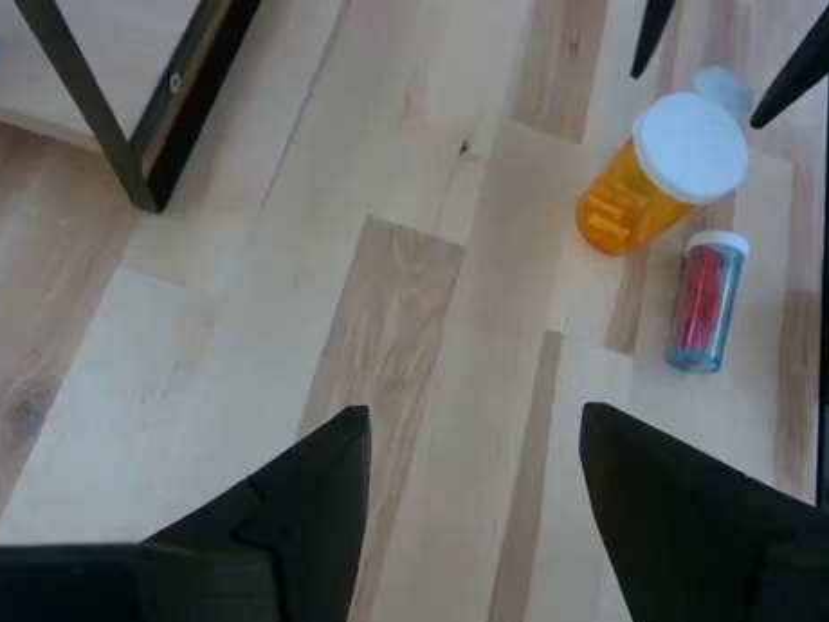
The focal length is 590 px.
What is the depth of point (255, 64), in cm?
26.8
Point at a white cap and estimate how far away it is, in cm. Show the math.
Position in the image: (691, 143)
Edge pixels: (650, 106), (733, 189)
Span in the image = sqrt((733 - 650)^2 + (189 - 106)^2) = 117 px
Physical span ≈ 4.5 cm
Distance = focal length * physical span / span in the image = 590 * 4.5 / 117 = 22.7 cm
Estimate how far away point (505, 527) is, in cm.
23.4
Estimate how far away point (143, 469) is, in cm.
21.3
